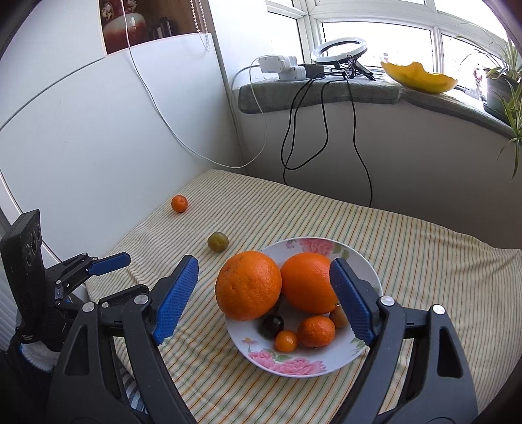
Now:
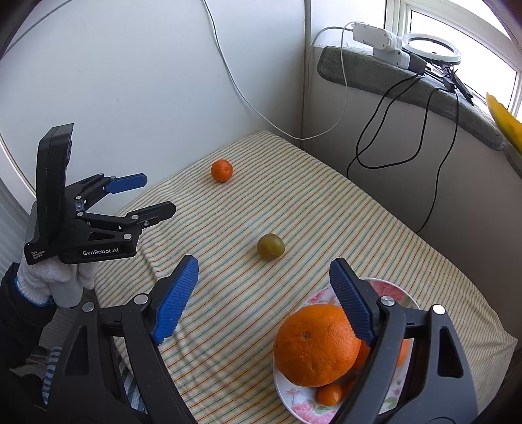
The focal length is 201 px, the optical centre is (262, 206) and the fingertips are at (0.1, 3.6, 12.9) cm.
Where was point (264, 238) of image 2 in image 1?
[211, 237]
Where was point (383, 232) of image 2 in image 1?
[311, 208]
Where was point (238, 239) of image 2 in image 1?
[196, 244]
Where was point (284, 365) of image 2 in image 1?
[223, 305]
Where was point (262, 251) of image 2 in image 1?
[212, 245]
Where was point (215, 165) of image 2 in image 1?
[173, 200]
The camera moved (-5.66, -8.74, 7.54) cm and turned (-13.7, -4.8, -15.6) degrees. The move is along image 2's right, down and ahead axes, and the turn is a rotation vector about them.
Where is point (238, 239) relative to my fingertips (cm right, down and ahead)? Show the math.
Same point in image 1: (196, 244)
Lens distortion: small
With the camera's turn undone = (196, 244) rotated by (13.7, 4.8, 15.6) degrees = (213, 179)
Disparity in y = 179 - 239 = -60 px
Pixels from centre = 179 - 206 = -27 px
Depth = (focal length * move down - pixels from centre * move ahead) / disparity = (201 * (-8.74) - (-27) * 7.54) / (-60) = (-1756.74 - (-203.58)) / (-60) = -1553.16 / (-60) = 25.9 cm
Right of the camera = (x - centre x) * depth / focal length = (238 - 262) * 25.9 / 201 = -3.1 cm
Down from the camera = (y - centre y) * depth / focal length = (239 - 206) * 25.9 / 201 = 4.3 cm
Offset = (right, down, depth) - fingertips = (-3.1, 4.3, 25.9) - (0.1, 3.6, 12.9) = (-3.2, 0.7, 13.0) cm
Between the fingers? no
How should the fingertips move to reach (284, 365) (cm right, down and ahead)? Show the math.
Same point in image 1: (223, 305)
Lens distortion: too large to triangulate
Depth by eye ~ 11.3 cm
Right of the camera ~ 1.6 cm
Down from the camera ~ 11.8 cm
Offset = (right, down, depth) - fingertips = (1.6, 11.8, 11.3) - (0.1, 3.6, 12.9) = (1.5, 8.2, -1.6) cm
Between the fingers? no
